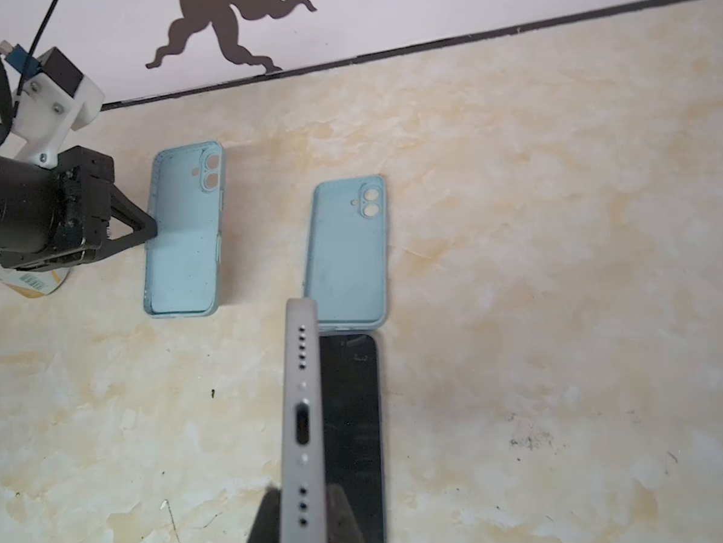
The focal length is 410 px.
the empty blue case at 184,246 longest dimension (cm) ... 14.9
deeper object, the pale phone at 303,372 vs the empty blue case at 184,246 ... empty blue case
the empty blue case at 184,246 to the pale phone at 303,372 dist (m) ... 0.295
